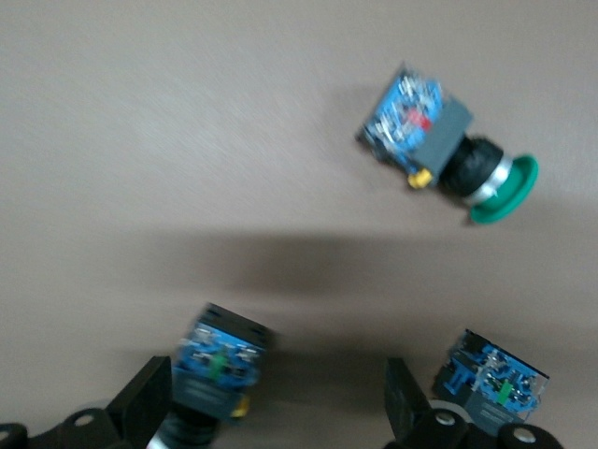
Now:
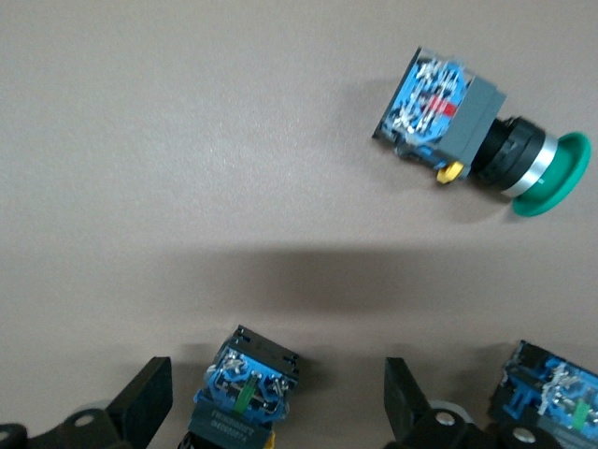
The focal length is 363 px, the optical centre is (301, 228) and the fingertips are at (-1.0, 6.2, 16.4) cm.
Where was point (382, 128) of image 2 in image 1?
[365, 133]
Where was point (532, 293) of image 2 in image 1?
[479, 289]
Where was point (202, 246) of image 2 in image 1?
[188, 224]
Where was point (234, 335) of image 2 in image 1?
[205, 311]
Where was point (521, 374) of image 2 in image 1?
[462, 358]
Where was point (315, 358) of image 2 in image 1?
[282, 331]
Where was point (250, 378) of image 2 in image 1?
[221, 348]
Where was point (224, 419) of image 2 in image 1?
[198, 386]
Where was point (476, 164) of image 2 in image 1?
[443, 174]
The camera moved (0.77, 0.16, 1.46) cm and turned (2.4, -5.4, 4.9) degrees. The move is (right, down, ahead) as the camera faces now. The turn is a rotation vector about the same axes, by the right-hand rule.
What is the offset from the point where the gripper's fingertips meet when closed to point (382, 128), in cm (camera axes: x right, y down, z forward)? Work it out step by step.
Match in image 1: (365, 133)
Lens distortion: small
With the camera's turn undone = (365, 133) rotated by (-2.4, 5.4, -4.9) degrees = (392, 141)
Parallax in y = 141 - 128 = 13 px
Pixels from centre = 141 - 228 = -87 px
Depth = (focal length · move down - pixels from centre · move ahead) / parallax = (363 · 0.16 - (-87) · 1.46) / 13 = (58.08 - (-127.02)) / 13 = 185.1 / 13 = 14.2 cm
Right of the camera = (x - centre x) · depth / focal length = (382 - 301) · 14.2 / 363 = 3.2 cm
Down from the camera = (y - centre y) · depth / focal length = (128 - 228) · 14.2 / 363 = -3.9 cm
Offset = (right, down, depth) - fingertips = (3.2, -3.9, 14.2) - (-1.0, 6.2, 16.4) = (4.2, -10.1, -2.2) cm
Between the fingers? no
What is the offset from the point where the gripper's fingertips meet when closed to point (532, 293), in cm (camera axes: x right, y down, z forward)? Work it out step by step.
Match in image 1: (479, 289)
Lens distortion: small
With the camera's turn undone = (479, 289) rotated by (-2.4, 5.4, -4.9) degrees = (531, 291)
Parallax in y = 291 - 293 = -2 px, too small to triangulate
Depth ≈ 17.2 cm
Right of the camera = (x - centre x) · depth / focal length = (532 - 301) · 17.2 / 363 = 10.9 cm
Down from the camera = (y - centre y) · depth / focal length = (293 - 228) · 17.2 / 363 = 3.1 cm
Offset = (right, down, depth) - fingertips = (10.9, 3.1, 17.2) - (-1.0, 6.2, 16.4) = (11.9, -3.1, 0.8) cm
Between the fingers? no
